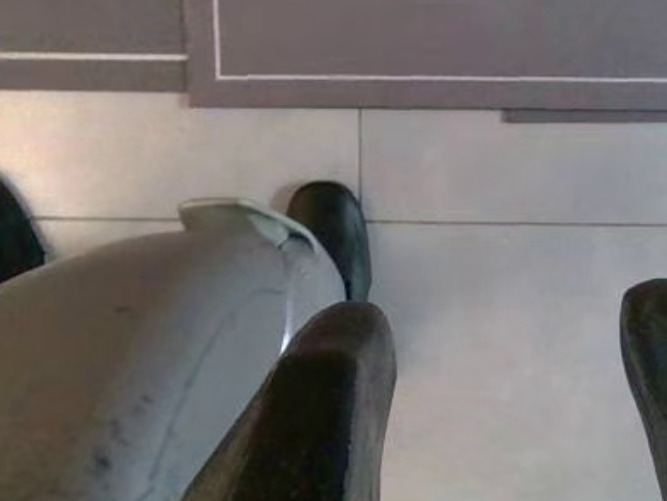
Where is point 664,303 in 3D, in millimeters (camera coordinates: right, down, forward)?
(44, 7, 86)

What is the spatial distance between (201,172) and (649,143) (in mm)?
398

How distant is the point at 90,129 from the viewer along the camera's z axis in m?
0.637

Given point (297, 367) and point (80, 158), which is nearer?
point (297, 367)

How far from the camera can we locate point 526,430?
2.087ft

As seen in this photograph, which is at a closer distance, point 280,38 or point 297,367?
point 297,367

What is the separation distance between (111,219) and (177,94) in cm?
12.9

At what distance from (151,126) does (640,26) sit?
435 mm

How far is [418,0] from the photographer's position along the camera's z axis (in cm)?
59.0

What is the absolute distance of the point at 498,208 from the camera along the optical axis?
60.3 centimetres

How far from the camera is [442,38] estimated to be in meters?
0.592

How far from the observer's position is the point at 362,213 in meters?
0.622

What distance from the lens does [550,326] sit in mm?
615

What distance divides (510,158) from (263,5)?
9.88 inches

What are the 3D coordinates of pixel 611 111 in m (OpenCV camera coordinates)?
(0.243, -0.122, 0.576)

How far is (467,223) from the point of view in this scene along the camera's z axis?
609 millimetres

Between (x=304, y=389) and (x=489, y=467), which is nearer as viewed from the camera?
(x=304, y=389)

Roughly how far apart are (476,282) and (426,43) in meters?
0.216

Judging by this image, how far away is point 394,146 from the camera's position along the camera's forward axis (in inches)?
23.94

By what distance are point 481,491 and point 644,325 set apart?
620 mm

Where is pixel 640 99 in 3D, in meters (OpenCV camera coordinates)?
(0.267, -0.132, 0.572)
